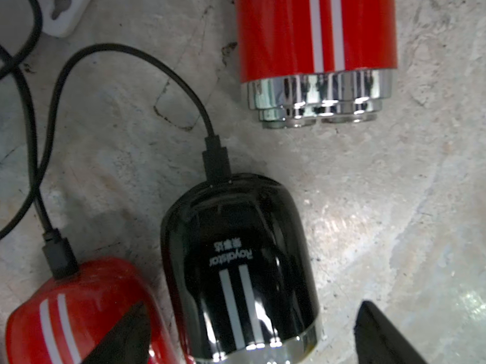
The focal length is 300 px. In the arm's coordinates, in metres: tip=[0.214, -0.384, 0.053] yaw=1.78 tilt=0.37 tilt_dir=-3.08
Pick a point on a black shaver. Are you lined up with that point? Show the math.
Black shaver: at (235, 252)
Spot straight below the gripper: (251, 302)
Gap right in the picture ≈ -0.005 m
Gap up in the picture ≈ 0.013 m
Picture right, in the arm's axes = (cos(yaw), sin(yaw)) = (cos(1.78), sin(1.78)) = (-0.208, 0.978)
Picture up, in the arm's axes = (-sin(yaw), cos(yaw)) = (-0.978, -0.208)
Move = gap right · picture right + gap up · picture up = -0.005 · (-0.208, 0.978) + 0.013 · (-0.978, -0.208) = (-0.012, -0.008) m
New position = tip + move = (0.214, -0.384) + (-0.012, -0.008) = (0.202, -0.392) m
Distance to move = √((-0.012)² + (-0.008)²) = 0.014 m
Lined up (within 0.02 m)? 0.014 < 0.02, so yes
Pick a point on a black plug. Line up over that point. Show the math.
Black plug: at (56, 249)
Spot straight below the gripper: (251, 302)
Gap right in the picture ≈ -0.075 m
Gap up in the picture ≈ 0.010 m
Picture right, in the arm's axes = (cos(yaw), sin(yaw)) = (cos(1.78), sin(1.78)) = (-0.208, 0.978)
Picture up, in the arm's axes = (-sin(yaw), cos(yaw)) = (-0.978, -0.208)
Move = gap right · picture right + gap up · picture up = -0.075 · (-0.208, 0.978) + 0.010 · (-0.978, -0.208) = (0.006, -0.075) m
New position = tip + move = (0.214, -0.384) + (0.006, -0.075) = (0.220, -0.459) m
Distance to move = √(0.006² + (-0.075)²) = 0.075 m
Lined up to begin with (within 0.02 m)? 0.075 ≥ 0.02, so no
